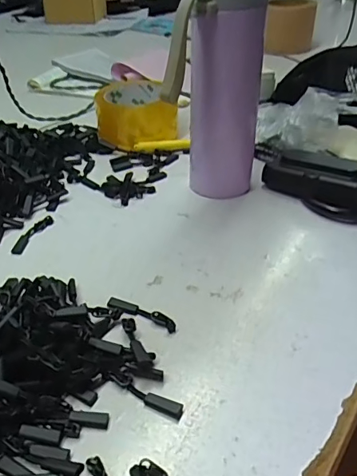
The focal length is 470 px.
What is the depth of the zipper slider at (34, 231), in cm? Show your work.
Opposite edges: (11, 253), (51, 216)
True size ≈ 5.2 cm
Size in the image = √((51 - 11)² + (253 - 216)²) = 54 px
Depth = focal length × true size / size in the image = 470 × 5.2 / 54 = 45.3 cm
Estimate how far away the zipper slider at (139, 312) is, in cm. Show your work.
Opposite edges: (109, 299), (176, 327)
True size ≈ 5.5 cm
Size in the image = √((176 - 109)² + (327 - 299)²) = 73 px
Depth = focal length × true size / size in the image = 470 × 5.5 / 73 = 35.4 cm
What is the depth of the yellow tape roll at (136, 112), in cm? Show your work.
Opposite edges: (96, 115), (177, 115)
True size ≈ 10.4 cm
Size in the image = 177 - 96 = 81 px
Depth = focal length × true size / size in the image = 470 × 10.4 / 81 = 60.3 cm
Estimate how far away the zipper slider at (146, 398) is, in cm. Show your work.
Opposite edges: (108, 375), (182, 415)
True size ≈ 5.3 cm
Size in the image = √((182 - 108)² + (415 - 375)²) = 84 px
Depth = focal length × true size / size in the image = 470 × 5.3 / 84 = 29.7 cm
